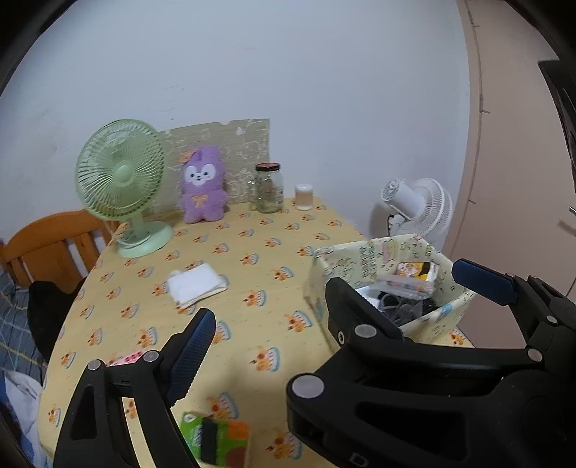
Seen from the camera, the point at [373, 259] lies at a depth of 328 mm.
In this image, the depth of the point at [291, 151] is roughly 684 mm.
The distance between the lens and the point at [215, 199] is 589 mm.
